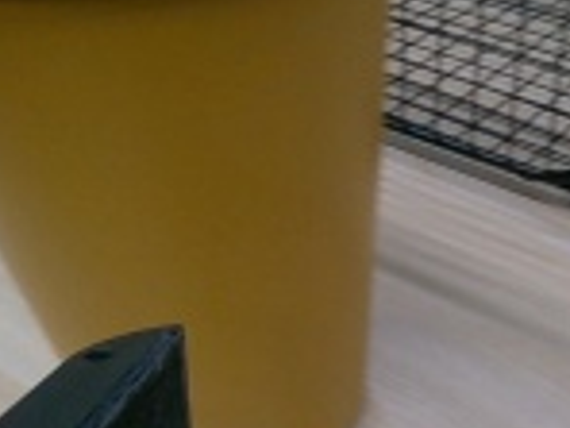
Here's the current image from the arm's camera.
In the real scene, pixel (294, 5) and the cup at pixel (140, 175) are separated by 3.1 cm, point to point.
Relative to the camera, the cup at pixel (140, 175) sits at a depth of 12.1 cm.
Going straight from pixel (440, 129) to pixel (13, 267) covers 16.8 cm.
